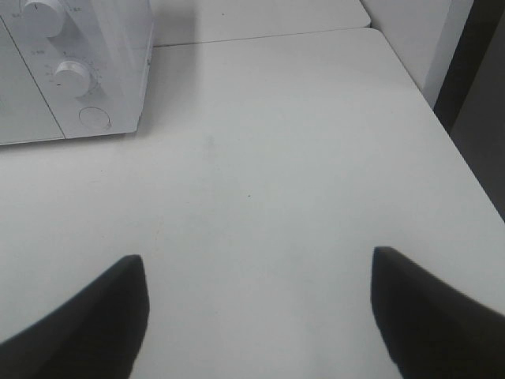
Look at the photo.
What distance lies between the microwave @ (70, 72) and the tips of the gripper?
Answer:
My estimate: 39.0 cm.
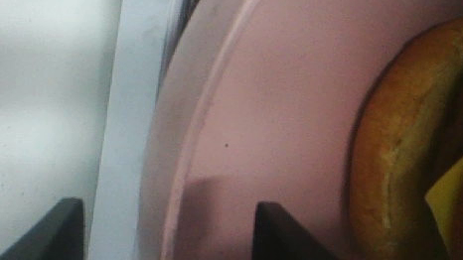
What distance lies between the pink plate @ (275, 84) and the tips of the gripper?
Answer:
My estimate: 5.7 cm.
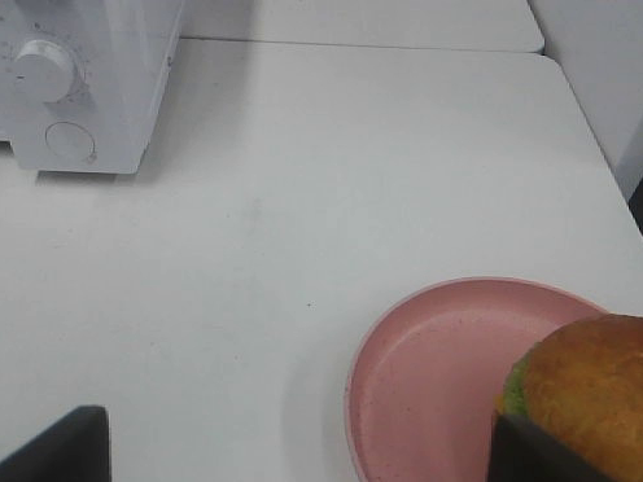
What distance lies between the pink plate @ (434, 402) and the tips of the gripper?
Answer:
My estimate: 29.4 cm.
